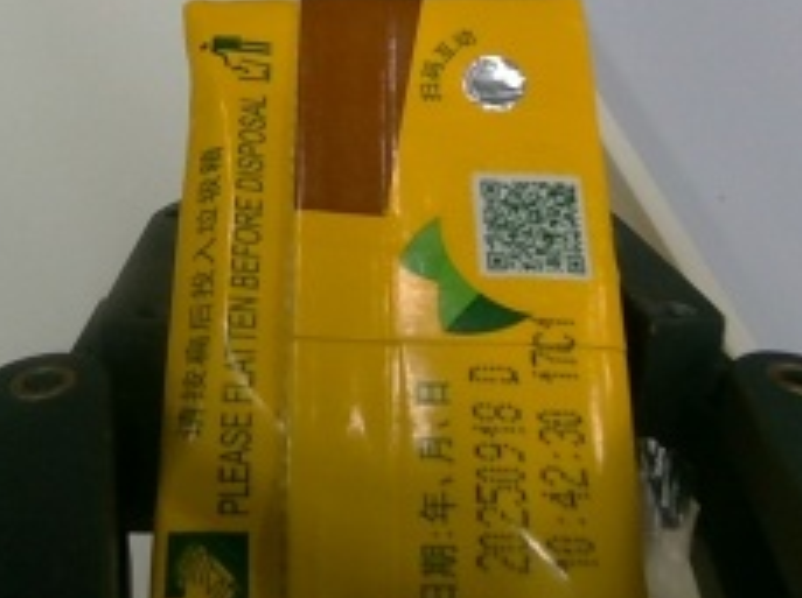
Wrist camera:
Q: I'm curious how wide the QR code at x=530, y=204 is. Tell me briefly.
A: Something like 0.4 inches.
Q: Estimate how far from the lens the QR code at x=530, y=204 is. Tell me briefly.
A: The QR code at x=530, y=204 sits about 3.0 inches away.
